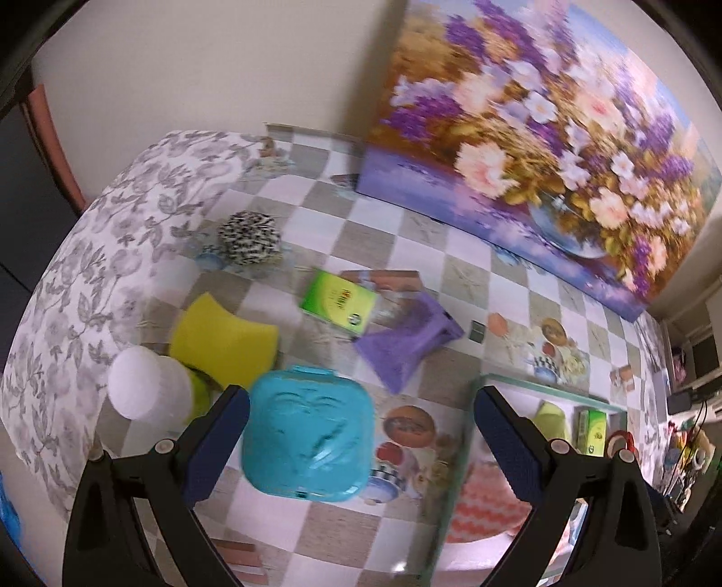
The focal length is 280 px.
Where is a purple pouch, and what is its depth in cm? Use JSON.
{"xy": [395, 353], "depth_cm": 25.0}
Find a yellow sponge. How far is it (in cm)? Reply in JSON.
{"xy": [231, 349], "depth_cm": 22.5}
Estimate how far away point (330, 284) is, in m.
0.27
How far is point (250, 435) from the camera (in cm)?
14.8
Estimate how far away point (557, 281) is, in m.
0.36
